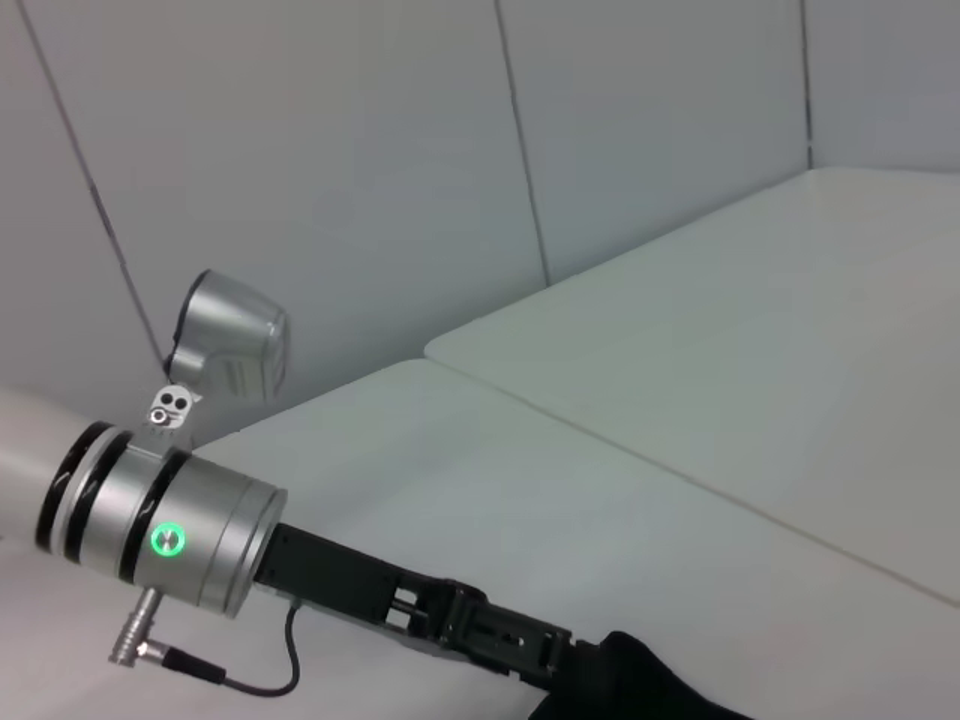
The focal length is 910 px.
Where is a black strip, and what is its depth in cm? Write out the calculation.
Location: (65, 473)
Edge pixels: (37, 544), (96, 422)
Size in the image = sqrt((96 - 37)^2 + (544 - 422)^2) = 136 px
Physical size ≈ 5.2 cm
Depth = focal length * physical size / size in the image = 910 * 5.2 / 136 = 34.8 cm
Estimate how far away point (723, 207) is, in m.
1.074
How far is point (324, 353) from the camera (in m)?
0.893
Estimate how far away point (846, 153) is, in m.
1.078
